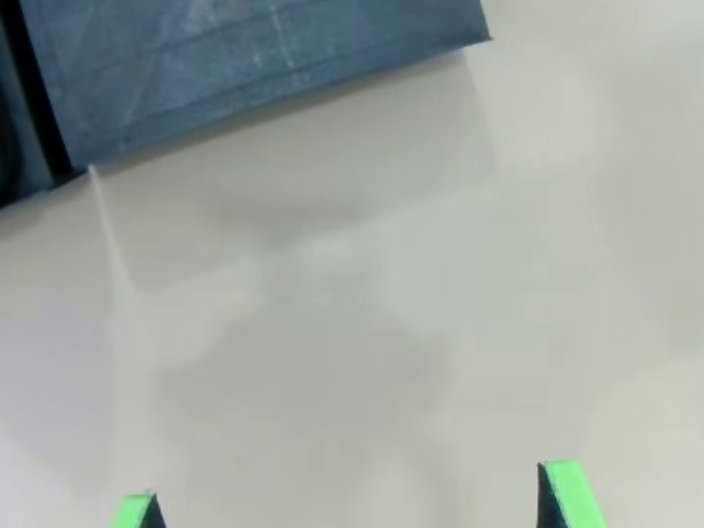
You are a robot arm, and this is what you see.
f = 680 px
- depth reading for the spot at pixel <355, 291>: 0.38m
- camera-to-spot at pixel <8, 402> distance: 0.36m
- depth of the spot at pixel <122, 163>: 0.37m
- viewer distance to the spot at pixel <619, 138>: 0.39m
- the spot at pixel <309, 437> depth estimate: 0.37m
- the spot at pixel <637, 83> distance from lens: 0.39m
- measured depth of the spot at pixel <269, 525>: 0.37m
